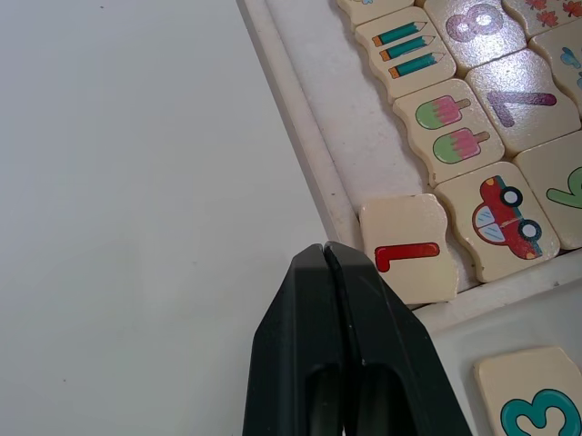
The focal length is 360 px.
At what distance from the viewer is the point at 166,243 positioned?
0.131 metres

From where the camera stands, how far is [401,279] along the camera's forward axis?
0.384ft

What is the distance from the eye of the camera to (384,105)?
0.134 metres

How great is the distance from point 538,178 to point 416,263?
52 mm

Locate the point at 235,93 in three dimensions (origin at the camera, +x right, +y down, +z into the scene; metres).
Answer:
(-0.023, -0.050, 0.144)

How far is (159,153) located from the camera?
14.1cm

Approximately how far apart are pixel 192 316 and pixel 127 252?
3.5 cm

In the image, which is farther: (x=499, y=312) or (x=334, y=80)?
(x=334, y=80)

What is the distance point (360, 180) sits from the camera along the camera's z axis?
0.128m

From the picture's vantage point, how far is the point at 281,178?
0.132 metres

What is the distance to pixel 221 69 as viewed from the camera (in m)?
0.148

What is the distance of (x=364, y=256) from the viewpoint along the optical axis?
0.086 m

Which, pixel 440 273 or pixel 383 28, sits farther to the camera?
pixel 383 28

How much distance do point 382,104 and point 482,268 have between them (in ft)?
0.222

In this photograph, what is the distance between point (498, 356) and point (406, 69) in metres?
0.105

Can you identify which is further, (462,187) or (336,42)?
(336,42)

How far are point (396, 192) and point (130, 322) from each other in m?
0.104

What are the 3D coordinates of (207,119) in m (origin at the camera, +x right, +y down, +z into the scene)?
(-0.033, -0.039, 0.142)

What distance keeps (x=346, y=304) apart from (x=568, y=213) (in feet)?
0.311

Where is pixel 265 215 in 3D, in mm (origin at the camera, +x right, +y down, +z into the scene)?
(-10, -1, 130)

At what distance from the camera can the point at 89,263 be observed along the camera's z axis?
132 millimetres
